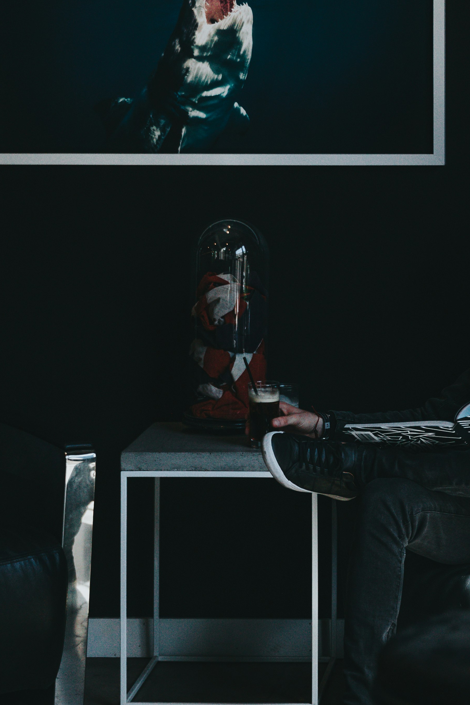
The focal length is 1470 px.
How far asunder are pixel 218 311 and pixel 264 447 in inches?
24.0

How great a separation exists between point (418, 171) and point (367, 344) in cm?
51

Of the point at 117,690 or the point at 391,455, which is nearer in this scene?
the point at 391,455

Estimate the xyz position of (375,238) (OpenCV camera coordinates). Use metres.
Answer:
(0.40, -0.32, 4.17)

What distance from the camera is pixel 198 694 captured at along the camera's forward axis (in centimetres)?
385

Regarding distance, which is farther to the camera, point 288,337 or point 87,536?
point 288,337

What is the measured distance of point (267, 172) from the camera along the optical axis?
415 cm

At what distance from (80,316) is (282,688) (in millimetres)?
1185

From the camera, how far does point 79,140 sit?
164 inches

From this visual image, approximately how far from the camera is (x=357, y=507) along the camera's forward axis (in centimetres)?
334

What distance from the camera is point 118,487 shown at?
4.24 m

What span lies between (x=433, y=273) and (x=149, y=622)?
4.22ft

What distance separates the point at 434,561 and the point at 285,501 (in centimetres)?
92

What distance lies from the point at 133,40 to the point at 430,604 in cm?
180

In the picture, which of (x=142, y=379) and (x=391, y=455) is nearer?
(x=391, y=455)

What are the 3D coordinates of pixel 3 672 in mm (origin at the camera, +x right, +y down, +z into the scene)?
(-547, 756, 3490)

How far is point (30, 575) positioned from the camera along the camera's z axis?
3483mm

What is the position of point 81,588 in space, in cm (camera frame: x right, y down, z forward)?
(-37, 57, 359)

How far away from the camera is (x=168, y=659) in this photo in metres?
4.20

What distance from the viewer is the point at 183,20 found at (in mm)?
4117

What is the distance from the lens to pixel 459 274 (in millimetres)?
4168
